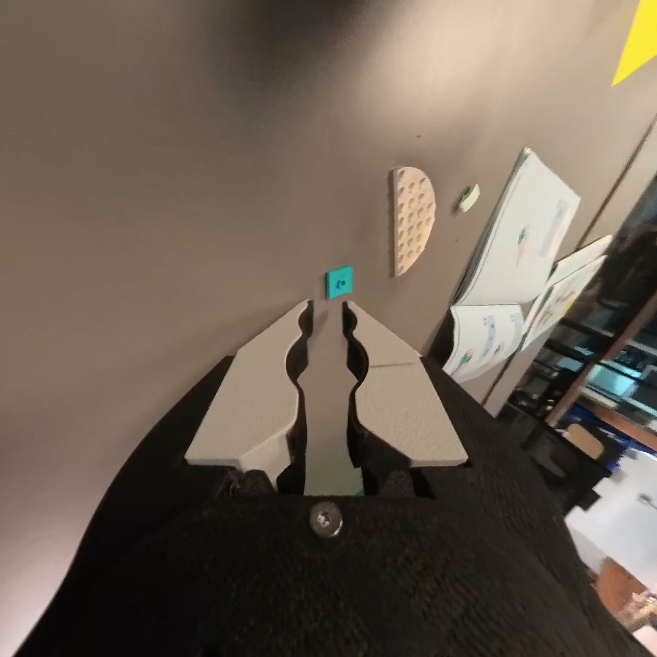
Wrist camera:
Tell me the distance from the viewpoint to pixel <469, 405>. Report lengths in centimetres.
7.7 centimetres.
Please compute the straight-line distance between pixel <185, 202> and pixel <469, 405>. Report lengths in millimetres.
115 millimetres.
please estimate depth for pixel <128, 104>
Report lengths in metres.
0.080 metres.
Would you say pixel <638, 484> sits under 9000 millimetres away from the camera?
Yes.
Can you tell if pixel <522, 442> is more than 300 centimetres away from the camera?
No.
